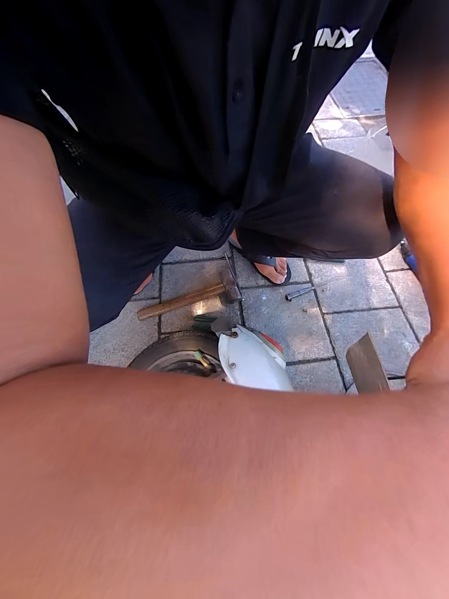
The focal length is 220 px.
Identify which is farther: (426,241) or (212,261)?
(212,261)

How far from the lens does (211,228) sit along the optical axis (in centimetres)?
28.0

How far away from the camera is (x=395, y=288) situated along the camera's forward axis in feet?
2.314

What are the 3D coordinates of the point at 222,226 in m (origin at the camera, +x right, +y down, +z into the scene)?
(-0.002, -0.095, 0.285)

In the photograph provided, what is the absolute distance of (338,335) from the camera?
0.645 m

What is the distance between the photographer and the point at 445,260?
248 millimetres

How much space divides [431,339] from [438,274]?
0.250ft

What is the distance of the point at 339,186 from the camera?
363 millimetres

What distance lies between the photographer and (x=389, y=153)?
0.744 metres

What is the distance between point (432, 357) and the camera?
25.5 centimetres

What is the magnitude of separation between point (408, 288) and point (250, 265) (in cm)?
50.7

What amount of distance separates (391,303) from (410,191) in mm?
538

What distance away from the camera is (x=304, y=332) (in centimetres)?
65.7

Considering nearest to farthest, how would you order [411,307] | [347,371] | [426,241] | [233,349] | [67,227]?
[67,227] < [426,241] < [233,349] < [347,371] < [411,307]

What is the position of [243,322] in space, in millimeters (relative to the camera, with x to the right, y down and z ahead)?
(60, 69, 673)

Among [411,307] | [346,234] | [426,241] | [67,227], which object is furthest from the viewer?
[411,307]

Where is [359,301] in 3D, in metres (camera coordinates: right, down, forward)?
(0.425, 0.007, 0.693)

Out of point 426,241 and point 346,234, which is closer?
point 426,241

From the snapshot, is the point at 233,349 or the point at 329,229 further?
the point at 233,349

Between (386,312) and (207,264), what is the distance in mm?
585

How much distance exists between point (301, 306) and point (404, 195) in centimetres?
44.5

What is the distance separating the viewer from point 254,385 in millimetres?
381

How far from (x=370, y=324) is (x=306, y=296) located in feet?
0.656
